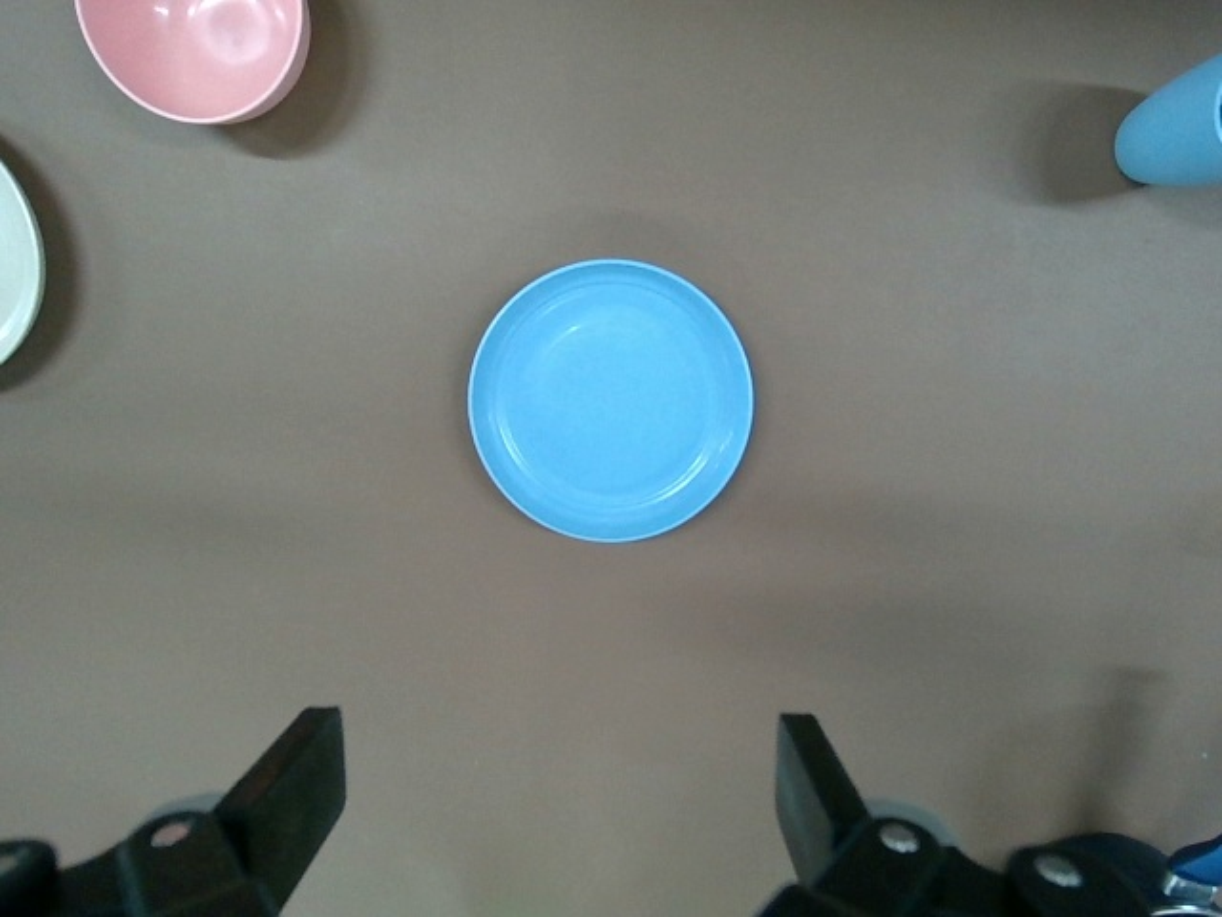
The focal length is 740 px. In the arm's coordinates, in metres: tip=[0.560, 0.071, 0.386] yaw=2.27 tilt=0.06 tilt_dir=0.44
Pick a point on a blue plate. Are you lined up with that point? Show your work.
Blue plate: pixel (608, 400)
Where the gripper would land: (603, 452)
Gap right in the image ≈ 0.004 m
Gap up in the image ≈ 0.039 m
Image right, in the arm's axes = (cos(yaw), sin(yaw)) = (cos(2.27), sin(2.27)) = (-0.644, 0.765)
Image up, in the arm's axes = (-sin(yaw), cos(yaw)) = (-0.765, -0.644)
Move = gap right × image right + gap up × image up = 0.004 × (-0.644, 0.765) + 0.039 × (-0.765, -0.644) = (-0.032, -0.022) m
New position = tip + move = (0.560, 0.071) + (-0.032, -0.022) = (0.528, 0.049) m
Distance to move = √((-0.032)² + (-0.022)²) = 0.039 m
Lined up (within 0.02 m)? 0.039 ≥ 0.02, so no
